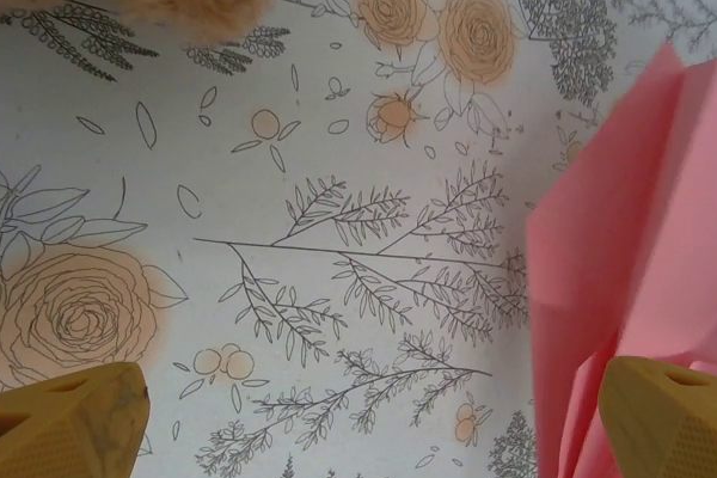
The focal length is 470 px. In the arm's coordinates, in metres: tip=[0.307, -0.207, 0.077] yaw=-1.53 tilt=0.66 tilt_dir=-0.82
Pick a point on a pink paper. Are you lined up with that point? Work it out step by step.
Pink paper: pixel (639, 237)
Where the gripper would land if lowered straight down: (264, 311)
Gap right in the picture ≈ 0.106 m
Gap up in the picture ≈ 0.022 m
Picture right, in the arm's axes = (cos(yaw), sin(yaw)) = (cos(-1.53), sin(-1.53)) = (0.041, -0.999)
Picture up, in the arm's axes = (-sin(yaw), cos(yaw)) = (0.999, 0.041)
Move = gap right × picture right + gap up × picture up = 0.106 × (0.041, -0.999) + 0.022 × (0.999, 0.041) = (0.026, -0.105) m
New position = tip + move = (0.307, -0.207) + (0.026, -0.105) = (0.333, -0.312) m
Distance to move = √(0.026² + (-0.105)²) = 0.108 m
Lined up (within 0.02 m)? 0.108 ≥ 0.02, so no
